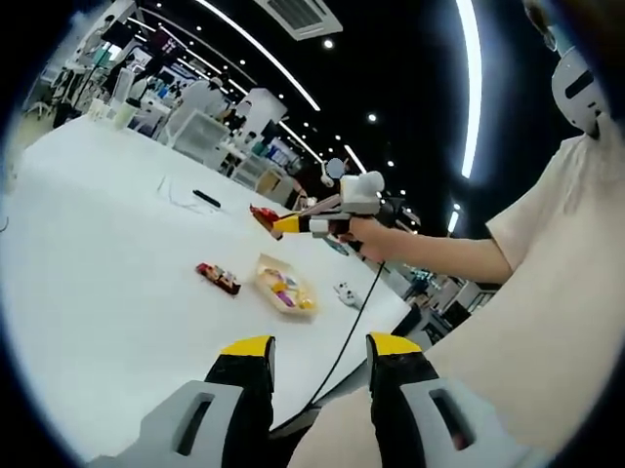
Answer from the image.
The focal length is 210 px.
What's the length of the vector from the point at [472, 165] to the point at [264, 355]? Use millimeters. A rough figure will do.
=> 2727 mm.
Which one's further back, the point at [472, 165] or the point at [257, 173]?
=> The point at [257, 173].
what's the real distance the point at [257, 173] to the point at [362, 294]
Use millimeters. A rough figure will do.
=> 2789 mm.
Which of the point at [187, 171] and the point at [487, 186] is at the front, depth-wise?
=> The point at [187, 171].
The point at [231, 332] or the point at [264, 355], which one's closer?
=> The point at [264, 355].
